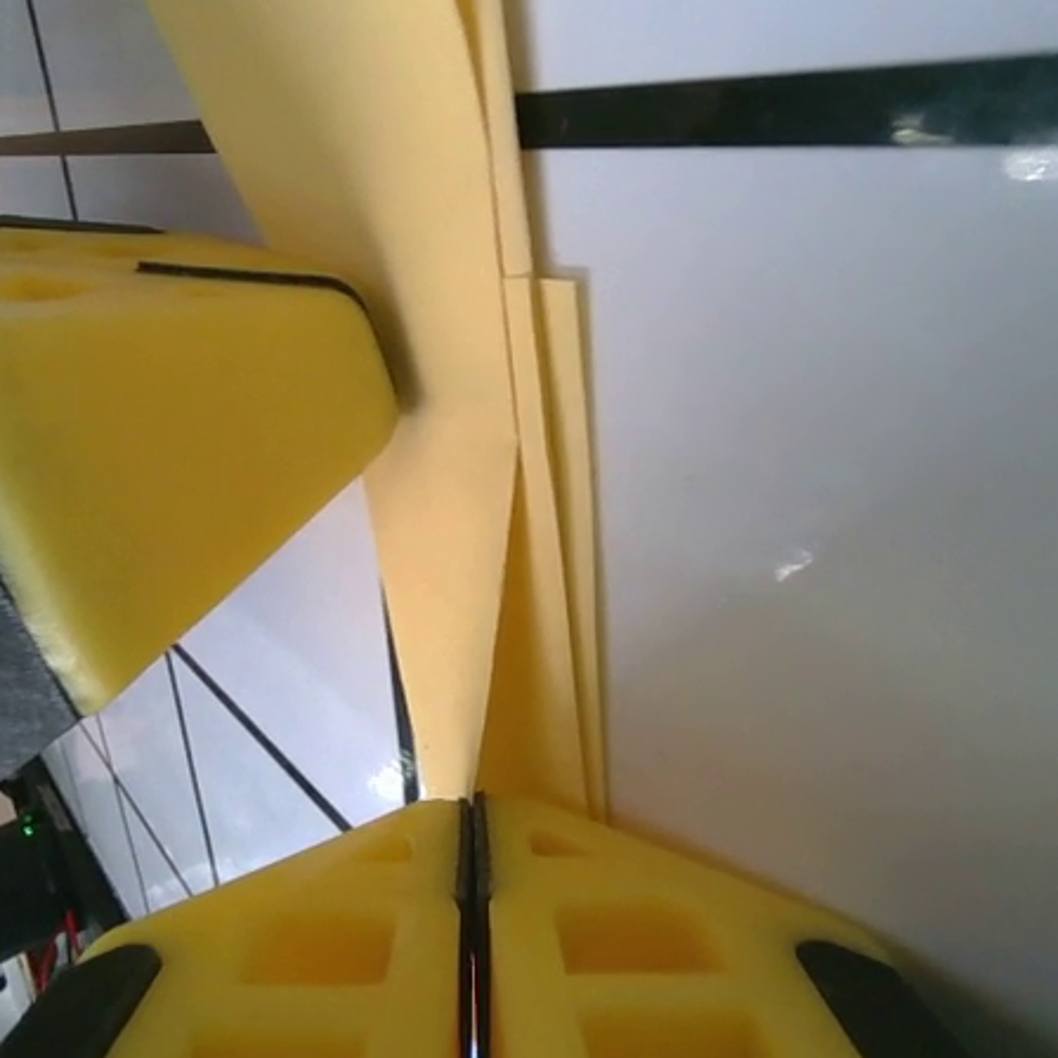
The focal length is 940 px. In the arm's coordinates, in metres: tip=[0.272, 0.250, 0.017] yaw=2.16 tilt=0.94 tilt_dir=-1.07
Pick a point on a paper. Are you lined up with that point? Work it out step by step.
Paper: pixel (445, 565)
Spot straight below the gripper: (539, 813)
Gap right in the picture: about -0.010 m
Gap up in the picture: about 0.026 m
Picture right, in the arm's axes = (cos(yaw), sin(yaw)) = (cos(2.16), sin(2.16)) = (-0.556, 0.831)
Picture up, in the arm's axes = (-sin(yaw), cos(yaw)) = (-0.831, -0.556)
Move = gap right * picture right + gap up * picture up = -0.010 * (-0.556, 0.831) + 0.026 * (-0.831, -0.556) = (-0.016, -0.023) m
New position = tip + move = (0.272, 0.250) + (-0.016, -0.023) = (0.256, 0.227) m
Distance to move = sqrt((-0.016)^2 + (-0.023)^2) = 0.028 m
Lined up (within 0.02 m)? 0.028 >= 0.02, so no
